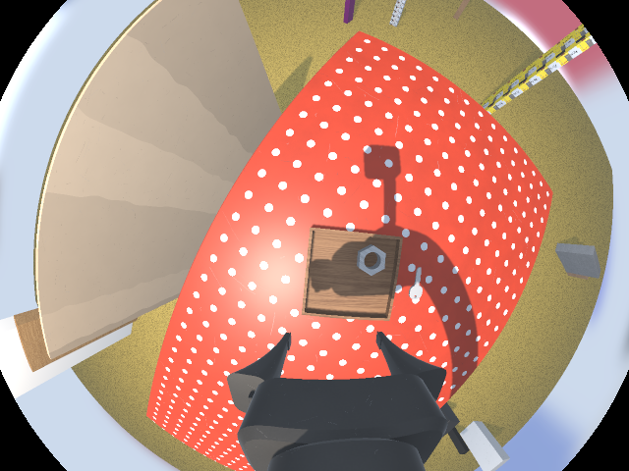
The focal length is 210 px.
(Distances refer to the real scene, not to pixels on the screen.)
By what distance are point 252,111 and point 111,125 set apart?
0.523 metres

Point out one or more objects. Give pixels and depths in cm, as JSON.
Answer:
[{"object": "key", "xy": [416, 287], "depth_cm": 26.2}, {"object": "tray", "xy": [344, 278], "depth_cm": 26.6}, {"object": "nut", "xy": [378, 263], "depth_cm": 25.2}]

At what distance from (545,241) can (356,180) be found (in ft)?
7.211

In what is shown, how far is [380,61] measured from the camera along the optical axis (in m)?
0.256

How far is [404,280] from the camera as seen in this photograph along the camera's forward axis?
26.6 centimetres

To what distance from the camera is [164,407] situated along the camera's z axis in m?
0.294

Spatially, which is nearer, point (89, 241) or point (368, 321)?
point (368, 321)

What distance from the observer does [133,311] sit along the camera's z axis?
576 millimetres

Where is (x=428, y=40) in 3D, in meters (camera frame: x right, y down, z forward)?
(0.982, -1.674, 1.080)

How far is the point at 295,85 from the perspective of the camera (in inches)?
44.98

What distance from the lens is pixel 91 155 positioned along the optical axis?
0.737ft

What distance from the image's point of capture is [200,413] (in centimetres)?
28.9

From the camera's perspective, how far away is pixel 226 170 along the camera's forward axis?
772mm

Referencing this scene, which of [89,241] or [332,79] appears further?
[89,241]

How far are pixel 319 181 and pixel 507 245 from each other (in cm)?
33.4

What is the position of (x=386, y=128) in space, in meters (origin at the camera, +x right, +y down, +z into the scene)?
(0.101, -0.151, 0.260)

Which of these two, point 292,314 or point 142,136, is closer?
point 292,314

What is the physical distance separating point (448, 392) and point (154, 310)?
177.9 cm
